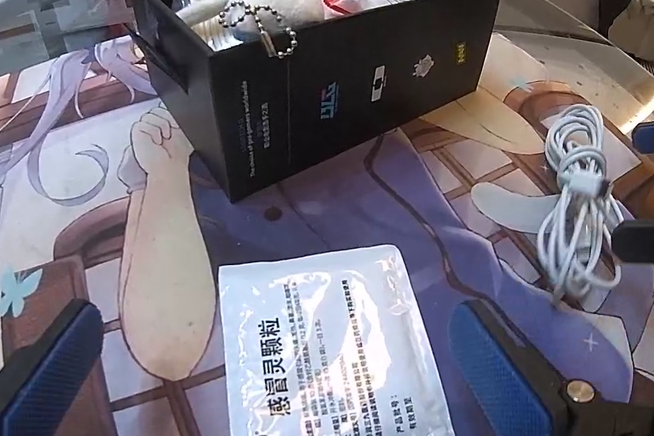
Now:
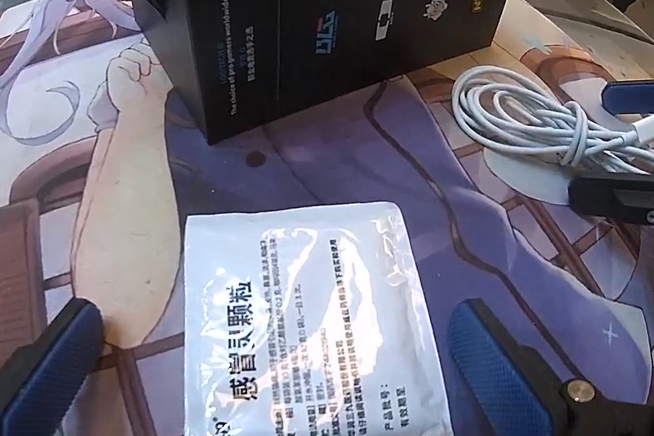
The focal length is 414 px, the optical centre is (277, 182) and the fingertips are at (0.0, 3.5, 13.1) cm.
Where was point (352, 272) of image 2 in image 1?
[362, 306]
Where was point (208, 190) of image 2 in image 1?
[234, 243]
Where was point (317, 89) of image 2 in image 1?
[323, 148]
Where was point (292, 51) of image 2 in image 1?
[301, 119]
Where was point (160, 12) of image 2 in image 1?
[182, 87]
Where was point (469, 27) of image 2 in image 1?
[455, 77]
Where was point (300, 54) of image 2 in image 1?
[308, 121]
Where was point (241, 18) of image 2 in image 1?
[258, 96]
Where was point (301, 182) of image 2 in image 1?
[314, 232]
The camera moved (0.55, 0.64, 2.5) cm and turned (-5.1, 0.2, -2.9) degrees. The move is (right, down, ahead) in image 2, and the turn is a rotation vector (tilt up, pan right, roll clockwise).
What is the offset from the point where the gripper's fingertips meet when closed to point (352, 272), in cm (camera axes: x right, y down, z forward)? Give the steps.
In image 1: (362, 306)
Lens distortion: small
Corrected for the turn = (362, 306) rotated by (5.1, -0.2, 2.9) degrees = (353, 271)
Parallax in x = 353 - 352 = 1 px, too small to triangulate
Estimated depth ≈ 12.1 cm
Right of the camera = (x - centre x) · depth / focal length = (352 - 277) · 12.1 / 414 = 2.2 cm
Down from the camera = (y - centre y) · depth / focal length = (272 - 182) · 12.1 / 414 = 2.6 cm
From the fingertips = (right, down, depth) - fingertips = (2.2, 2.6, 12.1) - (0.0, 3.5, 13.1) = (2.2, -0.9, -1.0) cm
Between the fingers? maybe
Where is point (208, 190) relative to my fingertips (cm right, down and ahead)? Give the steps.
In image 1: (234, 243)
Lens distortion: small
Corrected for the turn = (234, 243) rotated by (5.1, -0.2, 2.9) degrees = (231, 204)
Parallax in x = 231 - 208 = 23 px
Pixels from centre = 231 - 277 = -46 px
Depth = (focal length · move right - pixels from centre · move ahead) / parallax = (414 · 0.55 - (-46) · 2.5) / 23 = (227.7 - (-115)) / 23 = 342.7 / 23 = 14.9 cm
Right of the camera = (x - centre x) · depth / focal length = (208 - 277) · 14.9 / 414 = -2.5 cm
Down from the camera = (y - centre y) · depth / focal length = (190 - 182) · 14.9 / 414 = 0.3 cm
From the fingertips = (right, down, depth) - fingertips = (-2.5, 0.3, 14.9) - (0.0, 3.5, 13.1) = (-2.5, -3.2, 1.8) cm
Between the fingers? no
